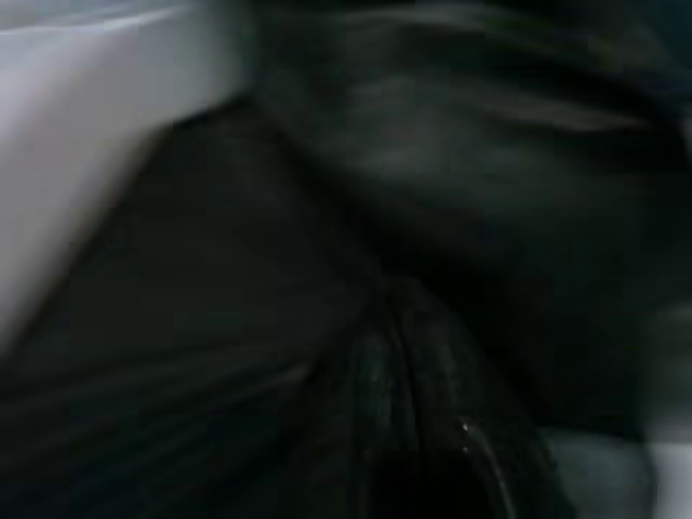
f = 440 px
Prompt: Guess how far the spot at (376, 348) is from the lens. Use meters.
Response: Approximately 0.071 m

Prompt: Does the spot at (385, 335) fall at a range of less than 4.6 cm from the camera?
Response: No

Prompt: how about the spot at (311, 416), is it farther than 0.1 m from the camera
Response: No

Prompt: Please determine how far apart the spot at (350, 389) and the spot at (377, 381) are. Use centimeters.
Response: Approximately 0.4 cm

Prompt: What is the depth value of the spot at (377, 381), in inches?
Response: Approximately 2.5 in

